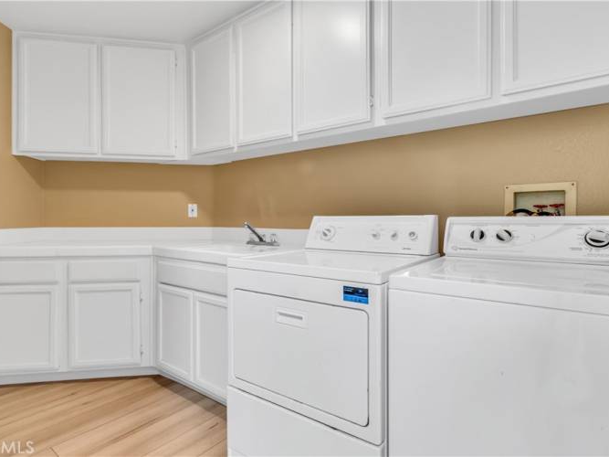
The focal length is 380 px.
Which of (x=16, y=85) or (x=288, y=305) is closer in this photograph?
(x=288, y=305)

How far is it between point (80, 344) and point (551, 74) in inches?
110

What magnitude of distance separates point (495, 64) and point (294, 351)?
4.23ft

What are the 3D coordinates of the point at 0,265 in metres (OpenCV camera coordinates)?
(-1.81, 0.22, 2.38)

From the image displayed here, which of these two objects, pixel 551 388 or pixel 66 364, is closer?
pixel 551 388

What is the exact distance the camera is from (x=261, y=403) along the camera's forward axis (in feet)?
4.94

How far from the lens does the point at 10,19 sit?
249 cm

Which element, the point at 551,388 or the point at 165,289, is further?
the point at 165,289

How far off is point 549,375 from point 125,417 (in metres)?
2.01

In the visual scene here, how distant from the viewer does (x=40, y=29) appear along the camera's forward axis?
2604mm

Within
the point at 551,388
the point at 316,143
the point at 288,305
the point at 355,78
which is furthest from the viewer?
the point at 316,143

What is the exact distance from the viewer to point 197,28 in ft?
8.31

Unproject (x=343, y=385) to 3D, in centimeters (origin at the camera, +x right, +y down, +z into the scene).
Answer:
(13, 52, 125)

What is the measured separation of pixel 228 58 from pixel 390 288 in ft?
6.25

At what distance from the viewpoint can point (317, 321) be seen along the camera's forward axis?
4.31ft

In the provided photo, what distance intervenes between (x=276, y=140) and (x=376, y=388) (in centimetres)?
143

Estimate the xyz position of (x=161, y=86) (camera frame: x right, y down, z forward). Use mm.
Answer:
(-1000, -995, 2735)

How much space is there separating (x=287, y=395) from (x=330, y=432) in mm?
207

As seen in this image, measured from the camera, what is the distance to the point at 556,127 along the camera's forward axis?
1.52m

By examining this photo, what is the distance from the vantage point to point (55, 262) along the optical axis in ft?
7.92

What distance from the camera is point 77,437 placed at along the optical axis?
1869 mm

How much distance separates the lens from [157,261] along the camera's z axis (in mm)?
2478

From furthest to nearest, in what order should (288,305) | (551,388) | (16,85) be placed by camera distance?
(16,85) > (288,305) > (551,388)
